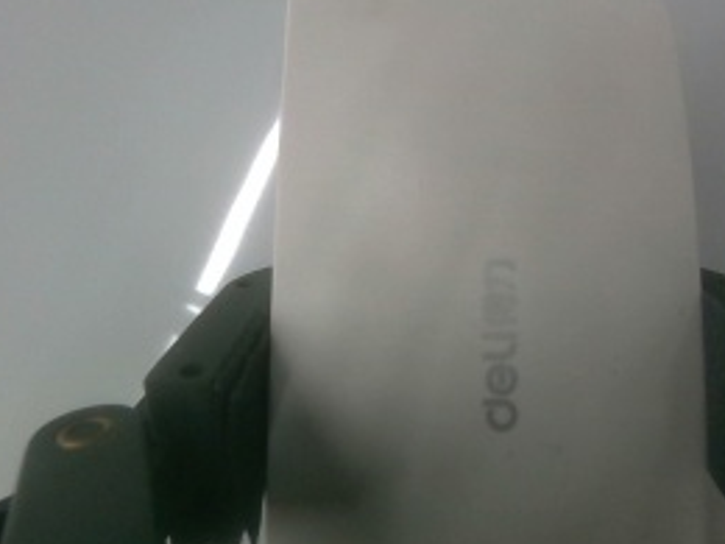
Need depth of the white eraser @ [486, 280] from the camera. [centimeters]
8.5 cm
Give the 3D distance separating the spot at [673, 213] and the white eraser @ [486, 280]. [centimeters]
3.0 cm
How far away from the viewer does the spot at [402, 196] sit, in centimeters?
8.8 cm
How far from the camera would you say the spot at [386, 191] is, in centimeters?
8.8 cm
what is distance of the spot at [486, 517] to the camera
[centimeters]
8.0 cm
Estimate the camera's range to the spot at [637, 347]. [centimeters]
8.3 cm
